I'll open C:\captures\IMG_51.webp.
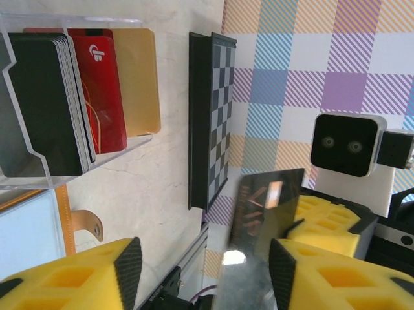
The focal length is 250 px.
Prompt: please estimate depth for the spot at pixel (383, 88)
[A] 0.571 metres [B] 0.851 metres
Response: [A]

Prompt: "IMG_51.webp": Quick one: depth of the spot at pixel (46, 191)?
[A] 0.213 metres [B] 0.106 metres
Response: [A]

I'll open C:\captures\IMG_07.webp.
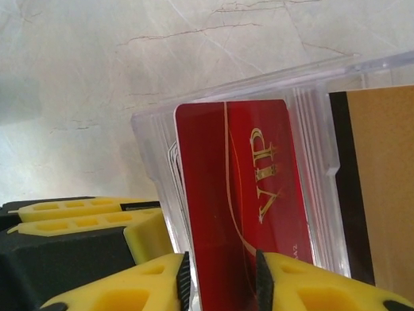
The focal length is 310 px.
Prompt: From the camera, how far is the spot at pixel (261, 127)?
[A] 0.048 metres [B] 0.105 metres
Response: [B]

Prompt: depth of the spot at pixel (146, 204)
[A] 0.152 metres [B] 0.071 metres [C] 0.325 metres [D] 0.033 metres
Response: [A]

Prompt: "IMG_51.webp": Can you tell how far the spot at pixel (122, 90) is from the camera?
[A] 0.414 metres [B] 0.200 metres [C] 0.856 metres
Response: [B]

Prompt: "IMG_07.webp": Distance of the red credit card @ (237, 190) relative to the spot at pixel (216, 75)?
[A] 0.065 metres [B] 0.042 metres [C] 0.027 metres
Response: [A]

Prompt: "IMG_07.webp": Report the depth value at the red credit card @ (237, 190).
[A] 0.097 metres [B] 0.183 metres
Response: [A]

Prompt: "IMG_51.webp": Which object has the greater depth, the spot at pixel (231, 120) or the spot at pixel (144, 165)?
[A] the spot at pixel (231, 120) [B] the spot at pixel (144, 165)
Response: [A]

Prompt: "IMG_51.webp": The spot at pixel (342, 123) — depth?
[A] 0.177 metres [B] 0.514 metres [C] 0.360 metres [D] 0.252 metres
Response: [A]

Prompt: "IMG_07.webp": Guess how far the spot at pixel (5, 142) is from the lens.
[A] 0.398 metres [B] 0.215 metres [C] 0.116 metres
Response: [B]

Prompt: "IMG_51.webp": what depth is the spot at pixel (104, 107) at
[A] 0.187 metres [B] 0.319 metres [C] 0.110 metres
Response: [A]

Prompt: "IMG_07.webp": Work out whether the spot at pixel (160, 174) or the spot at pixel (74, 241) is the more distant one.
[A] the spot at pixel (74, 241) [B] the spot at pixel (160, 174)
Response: [B]

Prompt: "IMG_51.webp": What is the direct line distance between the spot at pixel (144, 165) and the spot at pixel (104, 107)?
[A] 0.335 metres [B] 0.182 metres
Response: [B]

